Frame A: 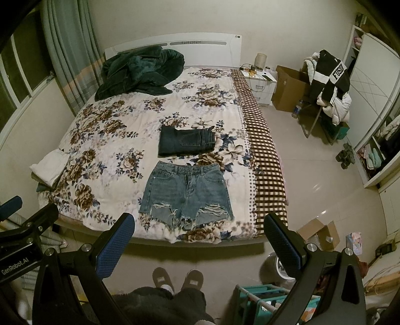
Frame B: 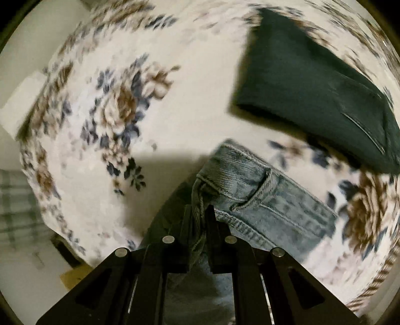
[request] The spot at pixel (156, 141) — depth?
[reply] 22.6 centimetres
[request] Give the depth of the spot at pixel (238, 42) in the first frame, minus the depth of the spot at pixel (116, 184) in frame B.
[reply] 119.3 centimetres
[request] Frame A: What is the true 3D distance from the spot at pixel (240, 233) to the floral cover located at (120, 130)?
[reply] 108.3 centimetres
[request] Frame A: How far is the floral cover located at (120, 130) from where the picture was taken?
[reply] 104.9 centimetres
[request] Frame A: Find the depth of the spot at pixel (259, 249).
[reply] 106.4 centimetres
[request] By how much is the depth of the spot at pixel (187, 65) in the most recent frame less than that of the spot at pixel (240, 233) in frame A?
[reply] 48.6 centimetres
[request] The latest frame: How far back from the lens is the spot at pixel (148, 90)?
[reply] 23.5 centimetres
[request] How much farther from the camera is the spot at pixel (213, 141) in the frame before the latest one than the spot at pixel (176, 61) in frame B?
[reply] 67.5 centimetres
